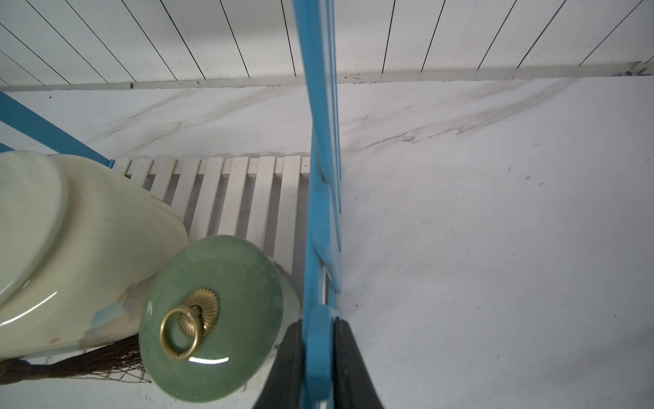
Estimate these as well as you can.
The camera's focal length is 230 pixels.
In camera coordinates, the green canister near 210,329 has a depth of 0.110 metres.
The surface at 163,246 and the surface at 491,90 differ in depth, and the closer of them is the surface at 163,246.
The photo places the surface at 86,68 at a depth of 0.387 metres.
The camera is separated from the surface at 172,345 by 0.108 metres.
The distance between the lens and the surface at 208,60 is 0.358 metres.
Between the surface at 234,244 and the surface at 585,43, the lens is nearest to the surface at 234,244.
